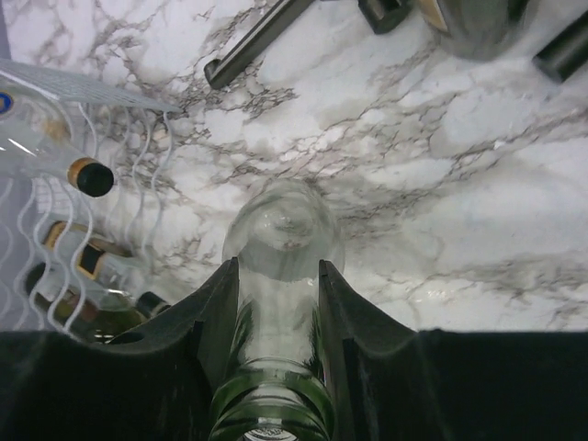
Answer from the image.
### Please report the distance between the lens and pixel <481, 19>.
19.7 centimeters

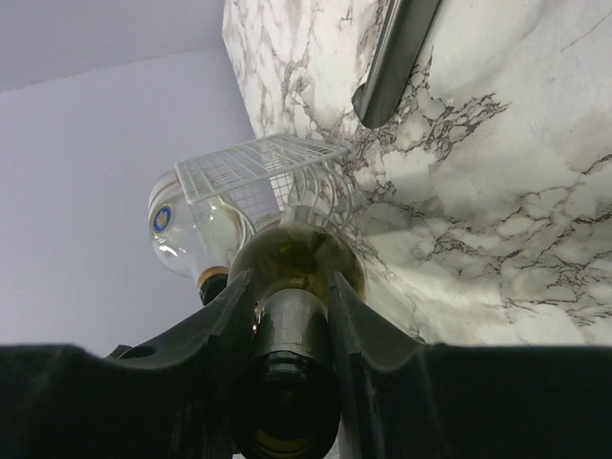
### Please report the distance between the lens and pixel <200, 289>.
26.9 centimeters

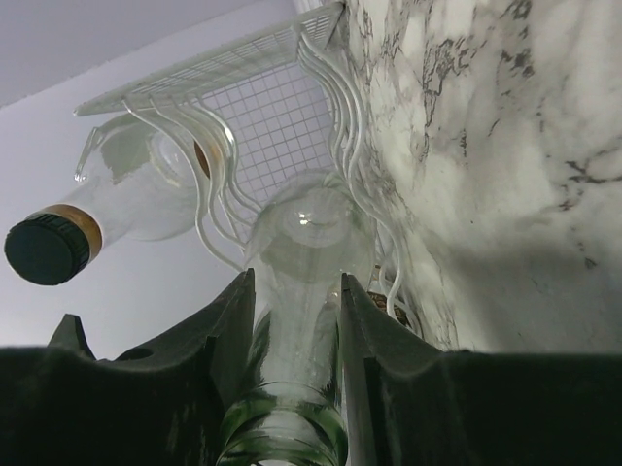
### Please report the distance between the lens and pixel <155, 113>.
22.6 centimeters

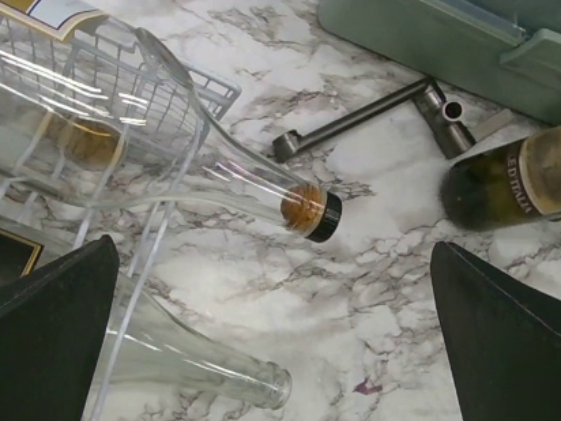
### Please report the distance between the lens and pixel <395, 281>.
48.1 centimeters

